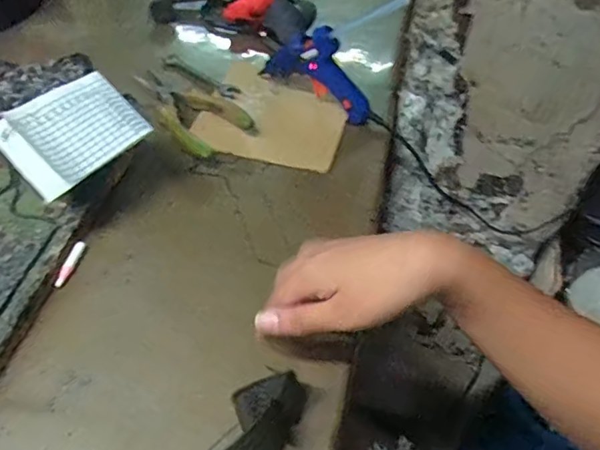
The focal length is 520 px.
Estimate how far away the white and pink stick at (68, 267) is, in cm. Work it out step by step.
Edges: (83, 241), (55, 287)
Physical size across the line of sight ≈ 4.5 cm
Size in the image = √((83 - 55)² + (287 - 241)²) = 54 px
Distance from the camera = focal length · physical size / size in the image = 520 · 4.5 / 54 = 43.3 cm
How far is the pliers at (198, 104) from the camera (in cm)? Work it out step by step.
Edges: (134, 79), (253, 123)
Physical size across the line of sight ≈ 13.9 cm
Size in the image = √((253 - 134)² + (123 - 79)²) = 127 px
Distance from the camera = focal length · physical size / size in the image = 520 · 13.9 / 127 = 56.9 cm
